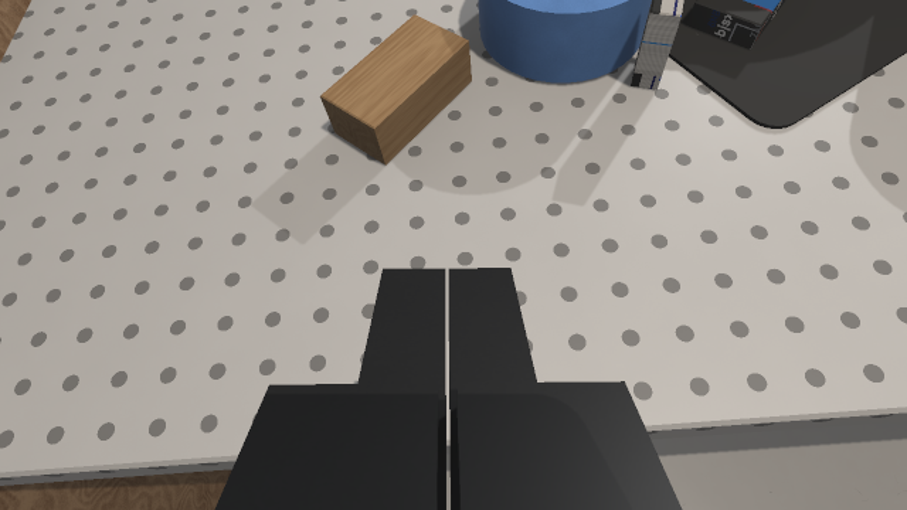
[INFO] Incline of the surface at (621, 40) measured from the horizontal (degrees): 90
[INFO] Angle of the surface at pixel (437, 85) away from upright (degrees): 0
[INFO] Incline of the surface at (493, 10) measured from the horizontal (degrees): 90
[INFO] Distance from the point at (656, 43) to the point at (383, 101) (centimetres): 15.1
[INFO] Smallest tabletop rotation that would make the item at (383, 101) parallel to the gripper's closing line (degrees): 50
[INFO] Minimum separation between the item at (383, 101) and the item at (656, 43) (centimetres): 9.5
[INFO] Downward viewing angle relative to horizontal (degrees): 61
